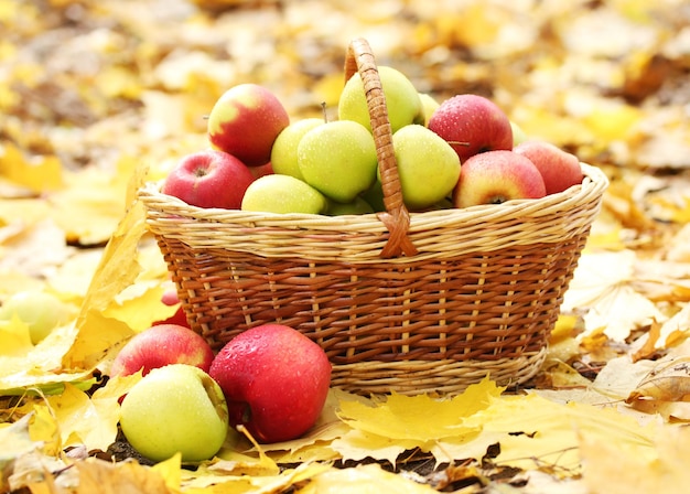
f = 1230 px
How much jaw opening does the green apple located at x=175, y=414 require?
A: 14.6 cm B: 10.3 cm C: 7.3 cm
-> C: 7.3 cm
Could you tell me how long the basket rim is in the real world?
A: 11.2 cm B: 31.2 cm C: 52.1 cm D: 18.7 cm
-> B: 31.2 cm
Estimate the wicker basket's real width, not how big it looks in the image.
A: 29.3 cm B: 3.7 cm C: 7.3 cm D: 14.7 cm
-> A: 29.3 cm
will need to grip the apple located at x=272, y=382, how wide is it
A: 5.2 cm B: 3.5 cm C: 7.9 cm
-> C: 7.9 cm
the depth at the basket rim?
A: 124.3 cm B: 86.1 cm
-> B: 86.1 cm
